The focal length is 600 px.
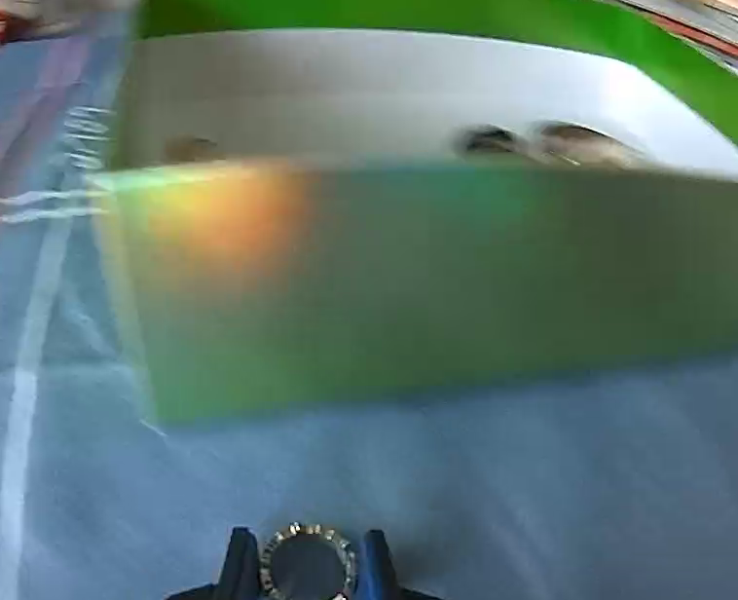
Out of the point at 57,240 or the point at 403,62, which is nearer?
the point at 57,240

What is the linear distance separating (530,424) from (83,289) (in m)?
0.144

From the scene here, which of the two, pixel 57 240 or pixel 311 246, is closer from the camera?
pixel 311 246

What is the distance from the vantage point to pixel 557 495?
14.4 cm

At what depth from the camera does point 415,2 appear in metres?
0.277

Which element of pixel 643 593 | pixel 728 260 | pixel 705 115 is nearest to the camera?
pixel 643 593

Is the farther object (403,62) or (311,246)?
(403,62)

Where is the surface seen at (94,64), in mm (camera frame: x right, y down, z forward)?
(-162, -152, 324)

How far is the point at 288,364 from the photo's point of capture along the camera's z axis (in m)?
0.136

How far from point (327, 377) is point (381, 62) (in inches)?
8.22

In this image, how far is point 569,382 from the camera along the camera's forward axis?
6.84 inches

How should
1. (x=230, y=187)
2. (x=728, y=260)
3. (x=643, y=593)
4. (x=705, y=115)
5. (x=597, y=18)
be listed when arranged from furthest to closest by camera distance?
(x=597, y=18) → (x=705, y=115) → (x=728, y=260) → (x=643, y=593) → (x=230, y=187)

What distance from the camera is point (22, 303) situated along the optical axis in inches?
6.76

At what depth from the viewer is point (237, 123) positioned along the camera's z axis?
26.4 centimetres

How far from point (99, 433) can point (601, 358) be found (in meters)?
0.143

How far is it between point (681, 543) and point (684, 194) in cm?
9.0

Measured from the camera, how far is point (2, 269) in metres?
0.183

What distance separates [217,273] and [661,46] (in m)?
0.307

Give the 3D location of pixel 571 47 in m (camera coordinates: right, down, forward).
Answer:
(0.120, -0.150, 0.315)

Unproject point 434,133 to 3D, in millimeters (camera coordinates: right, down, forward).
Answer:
(32, -80, 280)

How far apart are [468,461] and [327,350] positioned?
0.157ft

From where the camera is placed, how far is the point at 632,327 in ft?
0.532

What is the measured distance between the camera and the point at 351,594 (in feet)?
0.379
